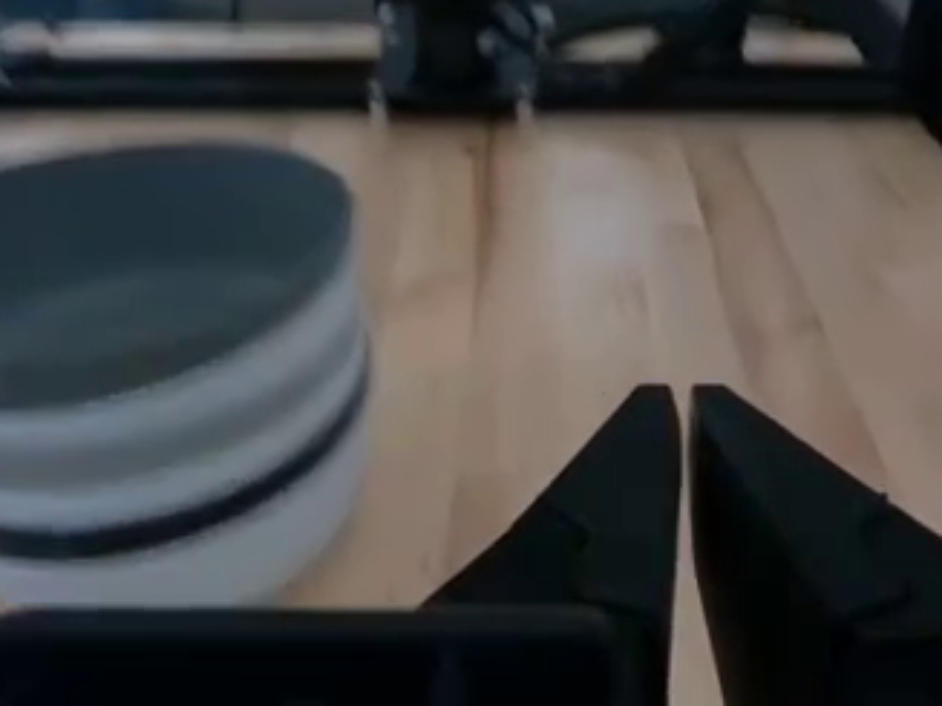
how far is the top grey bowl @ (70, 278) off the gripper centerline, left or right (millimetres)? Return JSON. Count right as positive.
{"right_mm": -213}

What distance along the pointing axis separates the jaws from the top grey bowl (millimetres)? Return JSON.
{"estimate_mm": 228}

